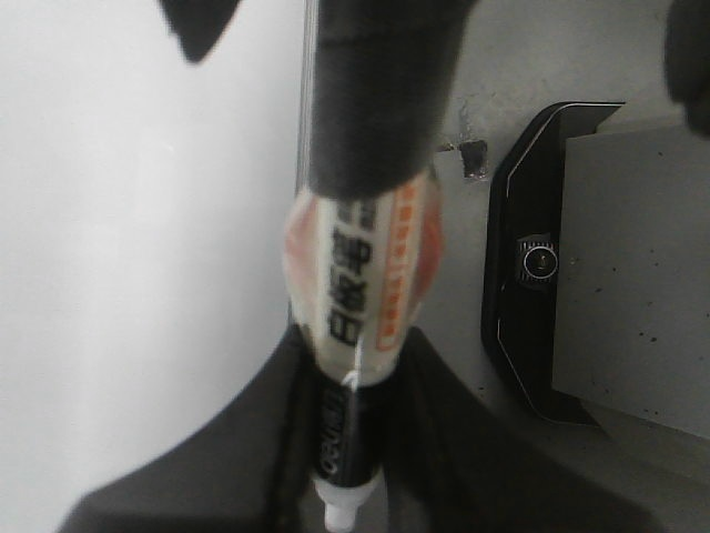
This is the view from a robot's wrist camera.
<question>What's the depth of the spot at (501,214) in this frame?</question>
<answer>0.964 m</answer>
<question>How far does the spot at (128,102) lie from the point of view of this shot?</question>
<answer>0.285 m</answer>
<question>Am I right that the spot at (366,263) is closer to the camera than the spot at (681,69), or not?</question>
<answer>Yes</answer>
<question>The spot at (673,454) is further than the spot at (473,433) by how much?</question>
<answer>0.587 m</answer>
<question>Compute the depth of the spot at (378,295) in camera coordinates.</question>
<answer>0.092 m</answer>
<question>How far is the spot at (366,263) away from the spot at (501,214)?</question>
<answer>0.914 m</answer>
